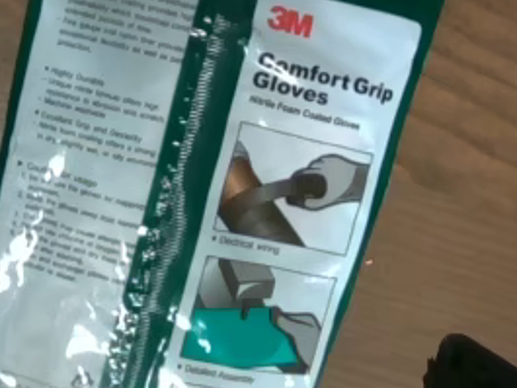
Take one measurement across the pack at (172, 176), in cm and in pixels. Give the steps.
True size ~ 13.4 cm
Edges: (5, 141), (373, 220)
Size in pixels = sqrt((373 - 5)**2 + (220 - 141)**2) = 376 px
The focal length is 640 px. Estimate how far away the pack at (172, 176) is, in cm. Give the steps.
Distance from the camera = focal length * true size / size in pixels = 640 * 13.4 / 376 = 22.8 cm
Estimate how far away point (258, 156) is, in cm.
21.9
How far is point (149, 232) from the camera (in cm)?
21.8
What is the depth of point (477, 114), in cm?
24.2
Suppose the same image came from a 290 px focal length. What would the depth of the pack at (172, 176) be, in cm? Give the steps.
Distance from the camera = focal length * true size / size in pixels = 290 * 13.4 / 376 = 10.3 cm
